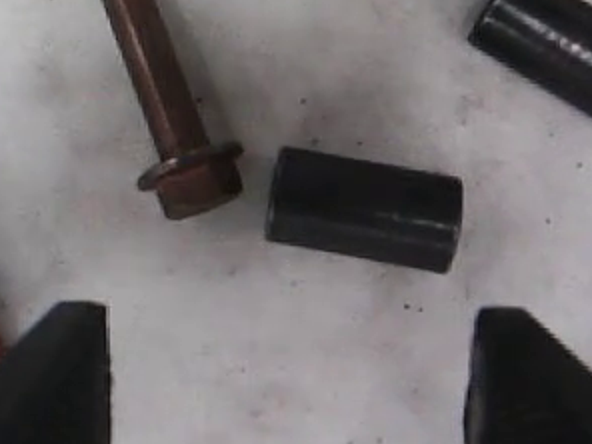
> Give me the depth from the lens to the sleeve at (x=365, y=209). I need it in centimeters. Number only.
17
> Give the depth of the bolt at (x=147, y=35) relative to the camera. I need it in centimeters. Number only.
18
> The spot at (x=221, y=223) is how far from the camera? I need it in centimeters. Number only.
19
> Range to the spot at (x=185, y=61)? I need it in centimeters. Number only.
19
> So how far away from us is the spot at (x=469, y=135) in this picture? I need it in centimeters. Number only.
19
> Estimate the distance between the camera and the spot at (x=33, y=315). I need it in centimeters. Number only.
19
